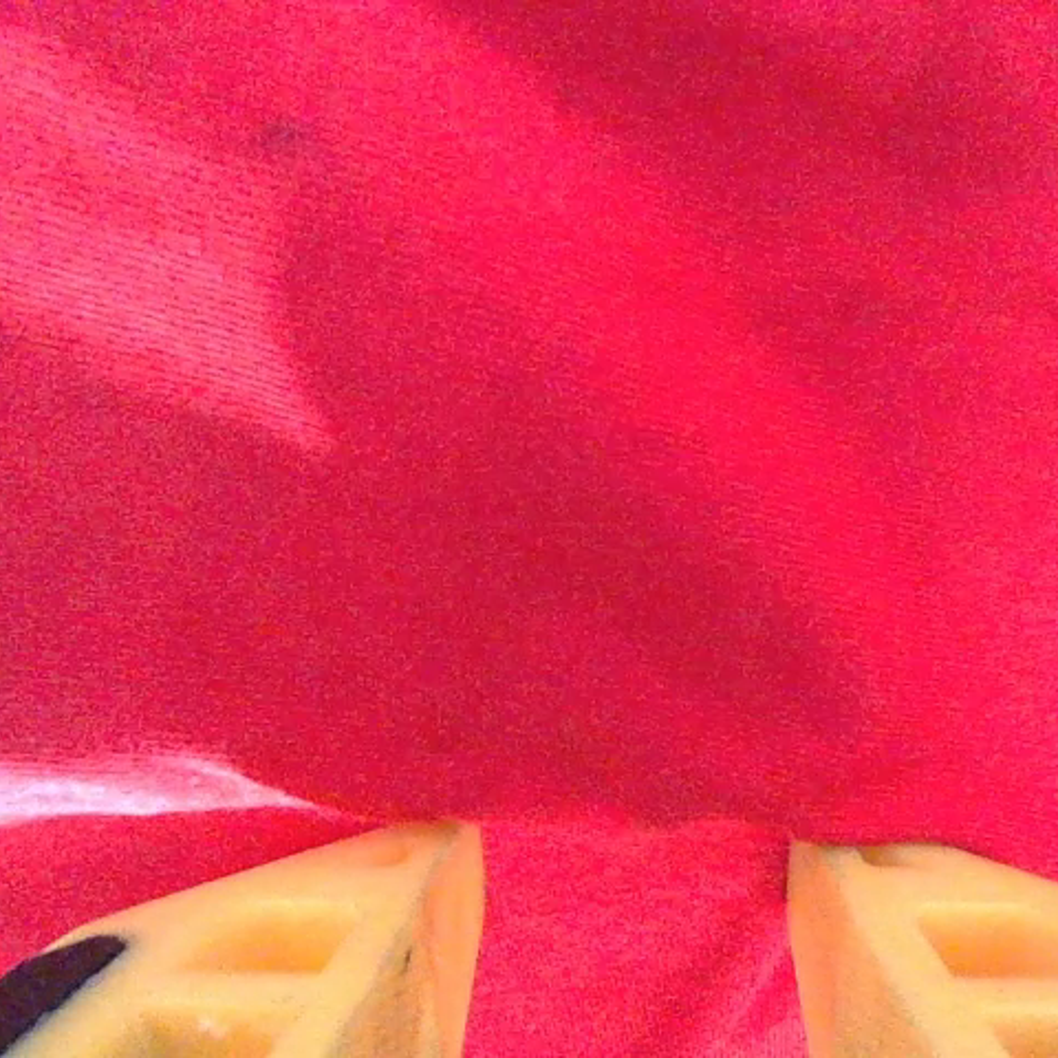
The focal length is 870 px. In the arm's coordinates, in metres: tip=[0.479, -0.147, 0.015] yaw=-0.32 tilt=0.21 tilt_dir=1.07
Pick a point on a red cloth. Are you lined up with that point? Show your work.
Red cloth: pixel (772, 417)
Where the gripper would land: (633, 799)
Gap right in the image ≈ 0.011 m
Gap up in the image ≈ 0.044 m
Image right, in the arm's axes = (cos(yaw), sin(yaw)) = (cos(-0.32), sin(-0.32)) = (0.949, -0.315)
Image up, in the arm's axes = (-sin(yaw), cos(yaw)) = (0.315, 0.949)
Move = gap right · image right + gap up · image up = 0.011 · (0.949, -0.315) + 0.044 · (0.315, 0.949) = (0.024, 0.038) m
Goal = tip + move = (0.479, -0.147) + (0.024, 0.038) = (0.503, -0.109) m
Distance to move = √(0.024² + 0.038²) = 0.045 m
Lined up (within 0.02 m)? 0.045 ≥ 0.02, so no
